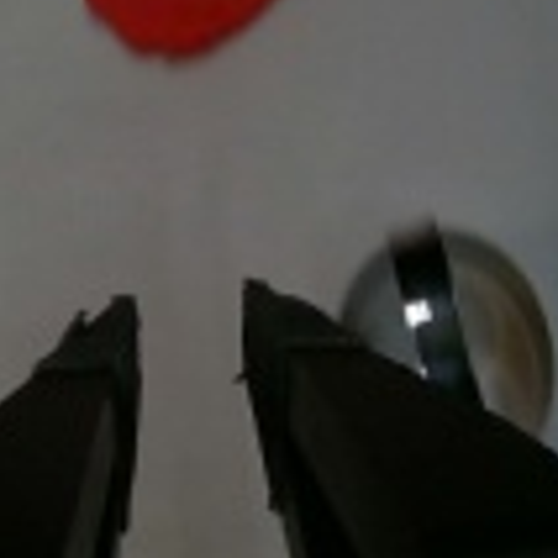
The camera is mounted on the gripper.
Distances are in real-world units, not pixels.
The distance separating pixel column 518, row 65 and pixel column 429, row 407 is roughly 0.18m.
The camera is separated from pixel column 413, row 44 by 0.27m.
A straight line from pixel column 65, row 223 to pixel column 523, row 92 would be 0.15m long.
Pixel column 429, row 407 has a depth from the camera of 0.10m.
